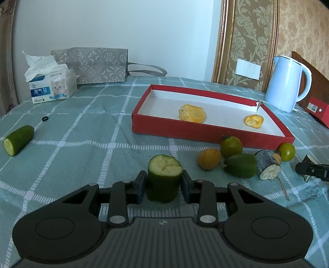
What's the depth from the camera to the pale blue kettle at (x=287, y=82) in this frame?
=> Close to 457 mm.
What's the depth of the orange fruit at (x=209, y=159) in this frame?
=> Close to 184 mm.
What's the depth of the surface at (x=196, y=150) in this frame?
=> Close to 228 mm.
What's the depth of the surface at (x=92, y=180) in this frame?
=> Close to 160 mm.
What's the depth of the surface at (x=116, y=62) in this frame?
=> Close to 460 mm.
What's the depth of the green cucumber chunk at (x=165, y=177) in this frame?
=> Close to 129 mm.
